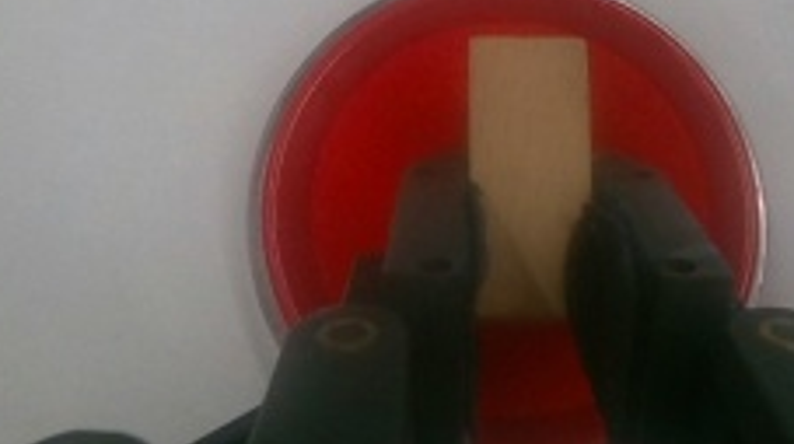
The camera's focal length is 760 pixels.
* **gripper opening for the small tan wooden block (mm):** 14
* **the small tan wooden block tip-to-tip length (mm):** 35
